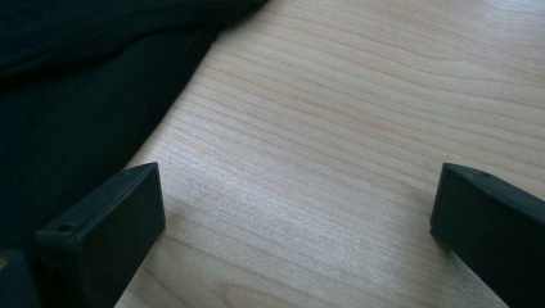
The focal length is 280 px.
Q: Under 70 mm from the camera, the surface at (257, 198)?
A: nope
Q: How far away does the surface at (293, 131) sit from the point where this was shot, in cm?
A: about 11.3 cm
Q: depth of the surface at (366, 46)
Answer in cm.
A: about 13.5 cm
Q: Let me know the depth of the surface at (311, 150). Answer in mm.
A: about 109 mm
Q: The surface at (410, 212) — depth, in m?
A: about 0.098 m
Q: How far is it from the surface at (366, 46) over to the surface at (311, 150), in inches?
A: about 2.5 in
